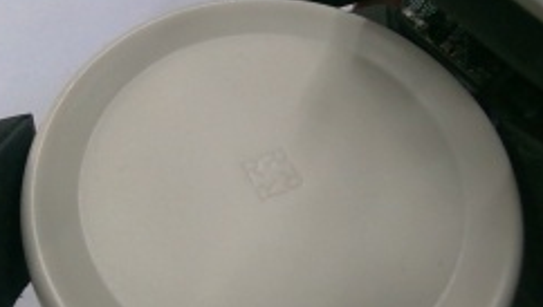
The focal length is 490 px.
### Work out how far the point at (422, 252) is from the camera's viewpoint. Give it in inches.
3.1 in

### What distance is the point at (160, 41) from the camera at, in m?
0.092 m

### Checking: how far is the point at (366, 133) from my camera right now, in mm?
87 mm

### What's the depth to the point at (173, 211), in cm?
7.8 cm

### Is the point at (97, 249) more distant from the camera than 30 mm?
yes

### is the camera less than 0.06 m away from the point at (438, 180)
no

